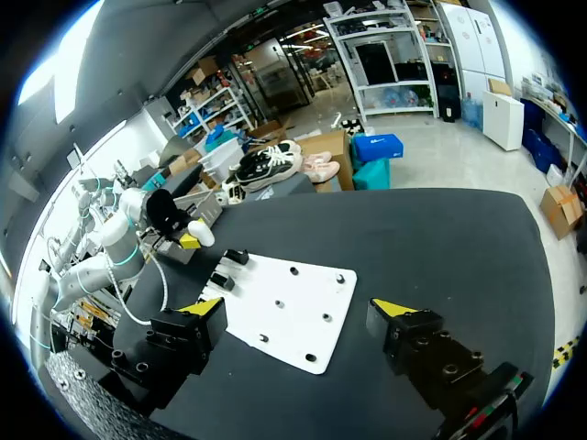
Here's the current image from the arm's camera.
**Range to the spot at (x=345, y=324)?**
~23.5 centimeters

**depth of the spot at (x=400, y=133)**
~193.5 centimeters

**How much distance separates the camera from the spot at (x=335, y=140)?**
~116.0 centimeters

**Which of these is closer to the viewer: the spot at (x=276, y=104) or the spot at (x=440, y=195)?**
The spot at (x=440, y=195)

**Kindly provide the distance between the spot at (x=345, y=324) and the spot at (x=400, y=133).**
~247.1 centimeters

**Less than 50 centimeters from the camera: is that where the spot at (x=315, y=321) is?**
Yes

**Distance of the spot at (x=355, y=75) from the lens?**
~207.5 centimeters

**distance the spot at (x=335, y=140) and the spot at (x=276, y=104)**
~393.2 centimeters

